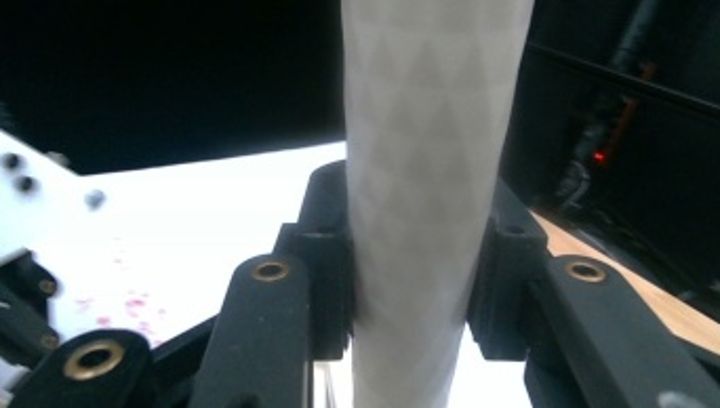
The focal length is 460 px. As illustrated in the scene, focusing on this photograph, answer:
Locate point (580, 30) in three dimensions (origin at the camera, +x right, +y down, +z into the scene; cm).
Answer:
(64.8, -51.2, 131.7)

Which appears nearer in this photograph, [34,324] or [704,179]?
[34,324]

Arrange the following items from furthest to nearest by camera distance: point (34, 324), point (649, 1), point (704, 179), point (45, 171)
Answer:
point (649, 1) > point (704, 179) > point (34, 324) > point (45, 171)

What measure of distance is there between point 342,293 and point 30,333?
16.0 centimetres

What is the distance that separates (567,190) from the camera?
174.6 centimetres

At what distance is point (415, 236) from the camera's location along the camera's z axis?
0.236 feet

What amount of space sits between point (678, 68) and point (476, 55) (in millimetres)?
1979

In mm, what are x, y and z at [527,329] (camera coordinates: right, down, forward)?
(29, 21, 79)

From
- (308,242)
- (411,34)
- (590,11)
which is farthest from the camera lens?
(590,11)

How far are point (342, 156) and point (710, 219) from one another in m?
1.490

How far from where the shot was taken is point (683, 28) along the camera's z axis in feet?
5.221

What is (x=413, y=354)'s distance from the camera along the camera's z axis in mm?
86

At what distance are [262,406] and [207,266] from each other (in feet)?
0.915

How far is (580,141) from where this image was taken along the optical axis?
5.619ft

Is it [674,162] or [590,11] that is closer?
[590,11]

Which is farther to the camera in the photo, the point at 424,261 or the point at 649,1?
the point at 649,1

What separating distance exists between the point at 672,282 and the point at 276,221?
1.684 meters

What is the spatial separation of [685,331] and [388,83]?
430mm

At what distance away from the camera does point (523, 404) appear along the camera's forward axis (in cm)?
26.2

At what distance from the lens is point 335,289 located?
0.263 ft

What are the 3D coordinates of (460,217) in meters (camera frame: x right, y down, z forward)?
(0.016, 0.002, 0.071)

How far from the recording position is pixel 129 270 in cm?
29.4

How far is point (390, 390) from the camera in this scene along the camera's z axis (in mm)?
92
